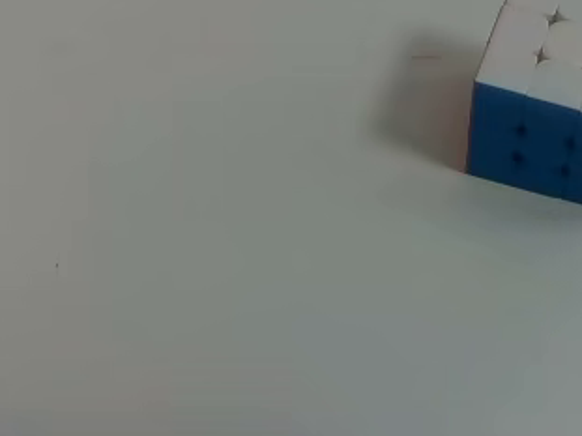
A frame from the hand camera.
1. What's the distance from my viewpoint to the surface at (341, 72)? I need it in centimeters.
Roughly 45.3 cm from the viewpoint.
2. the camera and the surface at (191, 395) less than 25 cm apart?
no
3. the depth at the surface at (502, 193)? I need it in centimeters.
About 42.0 cm.
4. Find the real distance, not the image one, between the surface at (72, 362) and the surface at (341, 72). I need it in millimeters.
Best guess: 152 mm.
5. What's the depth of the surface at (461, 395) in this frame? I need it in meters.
0.381 m.
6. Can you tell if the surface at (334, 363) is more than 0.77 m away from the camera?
no
